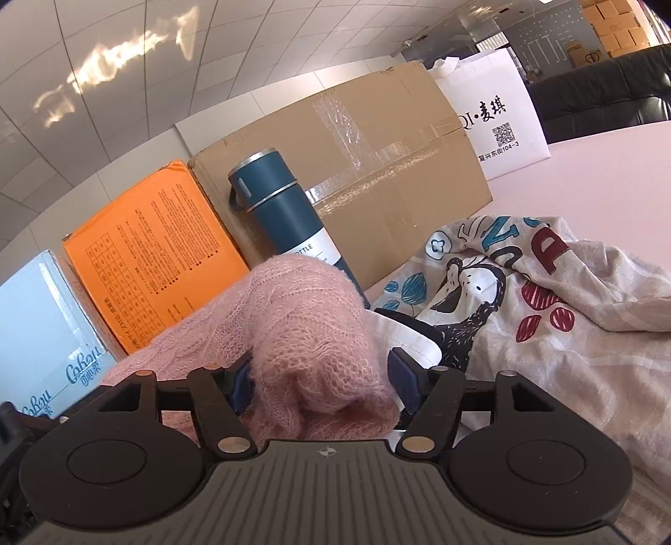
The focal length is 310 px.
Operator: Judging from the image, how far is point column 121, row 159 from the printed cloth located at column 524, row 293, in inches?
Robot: 172 in.
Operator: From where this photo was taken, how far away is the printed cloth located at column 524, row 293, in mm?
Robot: 184 mm.
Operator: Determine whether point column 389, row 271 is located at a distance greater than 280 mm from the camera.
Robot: Yes.
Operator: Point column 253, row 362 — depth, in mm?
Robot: 116 mm.
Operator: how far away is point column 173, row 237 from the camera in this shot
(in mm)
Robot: 352 mm.
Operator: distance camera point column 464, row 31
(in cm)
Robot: 404 cm.
